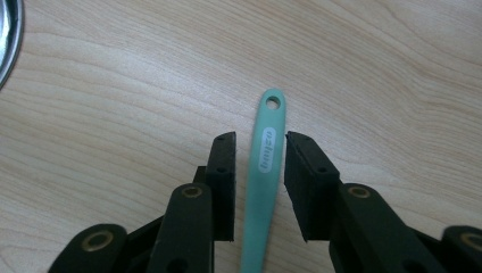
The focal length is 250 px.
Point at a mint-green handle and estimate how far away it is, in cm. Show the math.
Position in the image: (268, 135)
Opposite edges: (248, 179), (277, 183)
Apparent span = √((277 - 248)² + (183 - 179)²) = 29 px
True span ≈ 1.6 cm
Depth = focal length · true span / apparent span = 250 · 1.6 / 29 = 13.8 cm
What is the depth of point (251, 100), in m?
0.14
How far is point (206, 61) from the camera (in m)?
0.15
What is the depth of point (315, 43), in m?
0.15
